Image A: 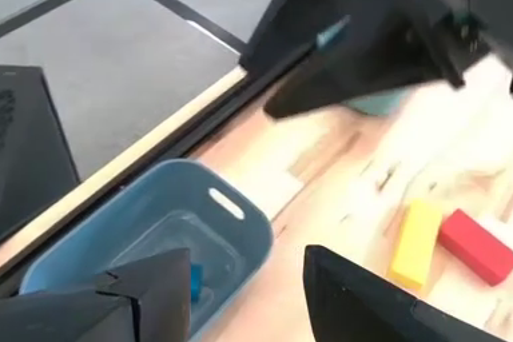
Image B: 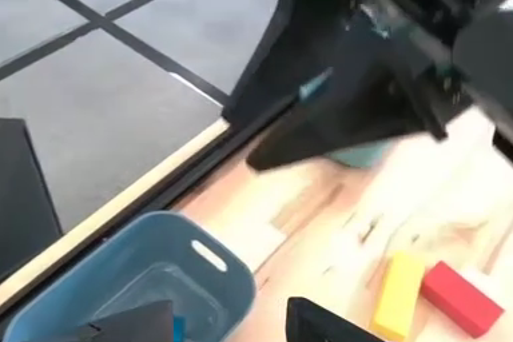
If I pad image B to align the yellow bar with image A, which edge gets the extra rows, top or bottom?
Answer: bottom
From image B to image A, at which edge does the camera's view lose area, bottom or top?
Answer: top
